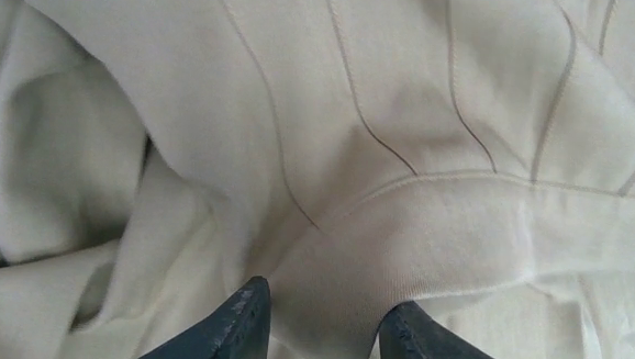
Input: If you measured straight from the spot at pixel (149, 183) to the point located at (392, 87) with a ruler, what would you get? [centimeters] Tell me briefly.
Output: roughly 9.6cm
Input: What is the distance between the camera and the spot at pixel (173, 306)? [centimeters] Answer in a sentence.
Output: Its depth is about 17.9cm.
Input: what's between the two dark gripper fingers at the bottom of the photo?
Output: a fold of the pale cloth is between the two dark fingers.
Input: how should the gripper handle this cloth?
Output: pinch a fold gently and lift it slowly so the cloth doesn't snag or stretch.
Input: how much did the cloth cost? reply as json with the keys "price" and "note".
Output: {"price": null, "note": "can't tell the price from a photo"}
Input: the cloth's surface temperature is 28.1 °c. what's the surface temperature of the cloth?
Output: the cloth's surface temperature is 28.1 °c.
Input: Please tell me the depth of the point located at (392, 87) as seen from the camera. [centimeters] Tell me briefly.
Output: Somewhere near 17.6cm.
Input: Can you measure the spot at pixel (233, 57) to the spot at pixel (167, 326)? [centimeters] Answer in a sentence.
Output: It comes to 10.3cm.
